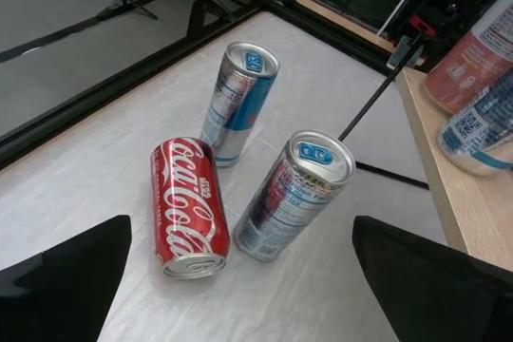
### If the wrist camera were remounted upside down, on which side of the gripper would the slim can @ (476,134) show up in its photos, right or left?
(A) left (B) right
A

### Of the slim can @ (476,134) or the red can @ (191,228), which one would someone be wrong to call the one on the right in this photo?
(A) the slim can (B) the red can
B

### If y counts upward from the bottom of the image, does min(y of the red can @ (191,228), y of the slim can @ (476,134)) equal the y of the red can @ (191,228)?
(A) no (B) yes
B

